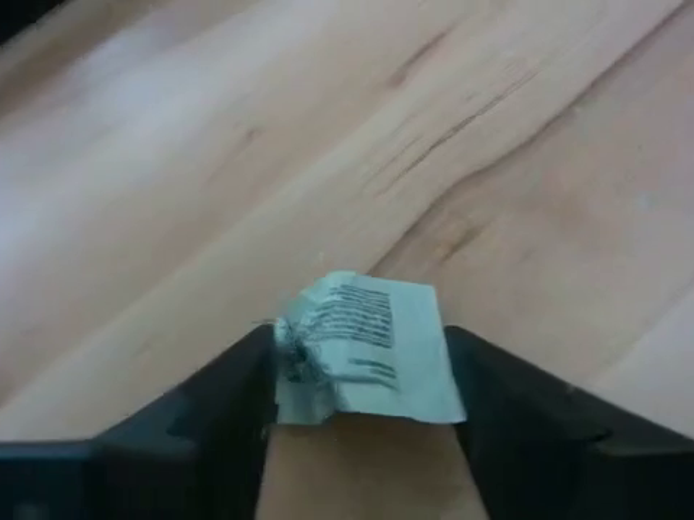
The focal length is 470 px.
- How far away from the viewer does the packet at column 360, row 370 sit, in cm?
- About 9.9 cm.
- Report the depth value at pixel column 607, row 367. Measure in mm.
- Its depth is about 115 mm.
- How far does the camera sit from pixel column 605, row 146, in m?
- Depth: 0.130 m.
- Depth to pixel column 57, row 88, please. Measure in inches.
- Roughly 5.5 in from the viewpoint.
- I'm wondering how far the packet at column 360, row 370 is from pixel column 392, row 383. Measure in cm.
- Estimated: 0.7 cm.
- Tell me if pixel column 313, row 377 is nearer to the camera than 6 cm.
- No.
